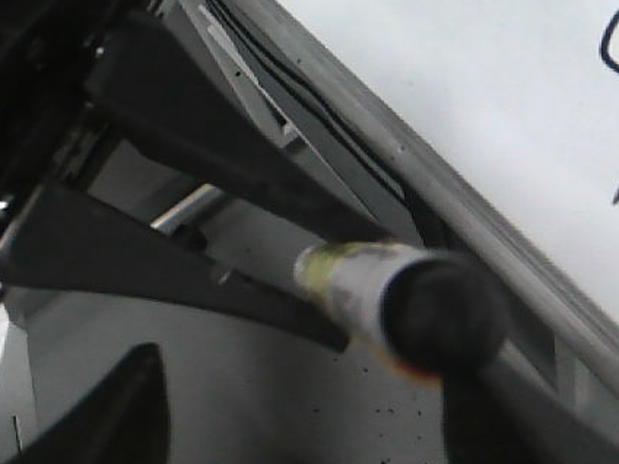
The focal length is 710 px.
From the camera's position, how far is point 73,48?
0.163m

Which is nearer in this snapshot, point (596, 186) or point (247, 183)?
point (247, 183)

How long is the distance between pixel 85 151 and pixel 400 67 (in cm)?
17.7

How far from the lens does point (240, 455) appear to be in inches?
49.65

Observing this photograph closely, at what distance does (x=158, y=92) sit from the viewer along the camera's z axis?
158 mm

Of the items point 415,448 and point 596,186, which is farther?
point 415,448

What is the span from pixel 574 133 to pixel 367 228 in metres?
0.123

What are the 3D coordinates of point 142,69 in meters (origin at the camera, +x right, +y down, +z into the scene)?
(-0.037, -0.036, 0.156)

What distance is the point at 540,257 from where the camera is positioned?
0.268 m

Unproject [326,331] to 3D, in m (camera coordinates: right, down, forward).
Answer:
(0.004, 0.023, 0.164)

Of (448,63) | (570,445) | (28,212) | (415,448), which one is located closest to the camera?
(570,445)

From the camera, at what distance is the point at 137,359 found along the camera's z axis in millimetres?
106

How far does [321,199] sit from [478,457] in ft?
0.251

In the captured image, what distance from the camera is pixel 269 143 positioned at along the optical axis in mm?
164

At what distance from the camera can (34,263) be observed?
0.159 m

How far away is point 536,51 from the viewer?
0.255m

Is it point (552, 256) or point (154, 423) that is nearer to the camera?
point (154, 423)

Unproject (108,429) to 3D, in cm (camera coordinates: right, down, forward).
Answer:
(-2.4, 2.3, 8.5)

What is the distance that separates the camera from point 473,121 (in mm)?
284

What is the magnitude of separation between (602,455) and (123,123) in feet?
0.388

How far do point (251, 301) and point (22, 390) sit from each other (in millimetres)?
394

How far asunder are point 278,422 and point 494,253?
1.045 m

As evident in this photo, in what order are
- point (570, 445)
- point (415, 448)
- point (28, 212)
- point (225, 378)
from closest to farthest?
point (570, 445), point (28, 212), point (415, 448), point (225, 378)
